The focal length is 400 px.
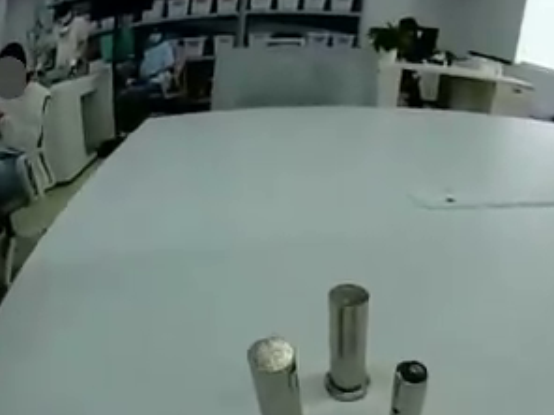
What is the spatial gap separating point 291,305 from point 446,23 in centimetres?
541.3

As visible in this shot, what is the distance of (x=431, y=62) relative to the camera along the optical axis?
3.179 m

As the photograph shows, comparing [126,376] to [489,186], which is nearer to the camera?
[126,376]

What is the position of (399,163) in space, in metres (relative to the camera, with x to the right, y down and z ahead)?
(0.174, -0.066, 0.555)

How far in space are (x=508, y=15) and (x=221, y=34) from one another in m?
3.255

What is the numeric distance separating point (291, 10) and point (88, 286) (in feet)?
15.681

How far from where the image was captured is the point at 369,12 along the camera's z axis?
4488 millimetres

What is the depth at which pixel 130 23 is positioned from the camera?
4.326m

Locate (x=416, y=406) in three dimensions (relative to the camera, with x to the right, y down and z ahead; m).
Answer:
(0.052, 0.079, 0.136)

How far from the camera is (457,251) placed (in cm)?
32.9

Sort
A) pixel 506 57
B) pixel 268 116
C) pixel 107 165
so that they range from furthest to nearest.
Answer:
pixel 506 57 > pixel 268 116 > pixel 107 165

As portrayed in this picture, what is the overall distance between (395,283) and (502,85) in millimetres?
3028

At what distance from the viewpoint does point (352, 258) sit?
0.328 m

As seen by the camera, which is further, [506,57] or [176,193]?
[506,57]

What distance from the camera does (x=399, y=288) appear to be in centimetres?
28.5

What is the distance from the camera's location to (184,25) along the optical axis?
4.444m

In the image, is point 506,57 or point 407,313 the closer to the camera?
point 407,313

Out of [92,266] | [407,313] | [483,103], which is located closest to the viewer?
[407,313]

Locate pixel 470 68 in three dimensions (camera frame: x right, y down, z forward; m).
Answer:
(1.628, -1.334, 3.152)

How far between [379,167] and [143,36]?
14.996 ft

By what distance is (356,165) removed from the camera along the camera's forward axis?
545 mm

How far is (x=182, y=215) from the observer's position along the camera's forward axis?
0.425 m

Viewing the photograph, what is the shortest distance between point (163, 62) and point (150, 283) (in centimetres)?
440.5
